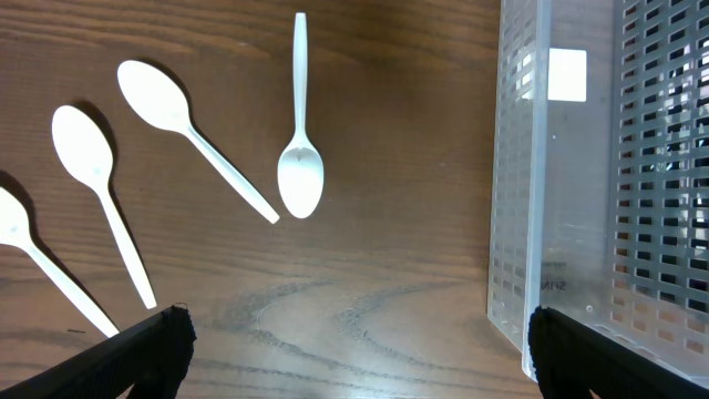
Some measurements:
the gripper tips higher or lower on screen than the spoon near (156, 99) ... Lower.
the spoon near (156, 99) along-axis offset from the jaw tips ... 0.22 metres.
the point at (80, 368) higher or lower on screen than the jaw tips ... Lower.
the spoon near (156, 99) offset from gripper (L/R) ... 0.16 metres left.
